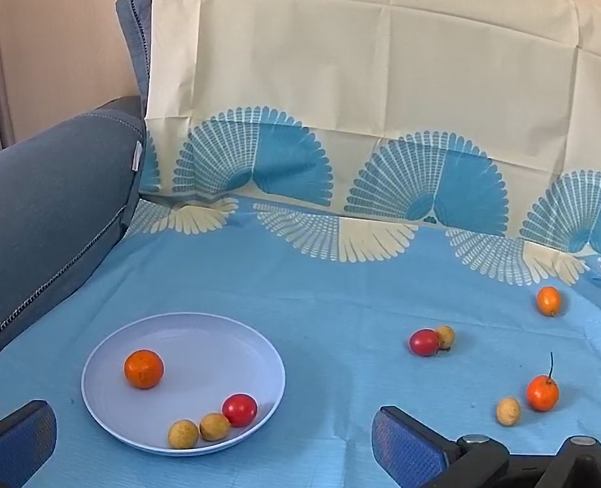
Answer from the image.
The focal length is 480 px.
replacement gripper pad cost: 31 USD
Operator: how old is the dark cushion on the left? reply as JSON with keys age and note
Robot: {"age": null, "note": "can't tell the cushion's age from a photo"}
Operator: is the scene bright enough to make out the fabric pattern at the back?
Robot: Yes, the lighting is bright enough that the fan shapes on the fabric show clearly.
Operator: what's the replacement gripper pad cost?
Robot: The replacement gripper pad costs 31 USD.
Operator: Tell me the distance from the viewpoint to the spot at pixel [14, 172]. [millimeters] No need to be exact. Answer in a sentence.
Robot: Measured from the camera, the spot at pixel [14, 172] is 552 millimeters away.
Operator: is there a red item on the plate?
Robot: Yes, a round red item sits near the plate's edge.
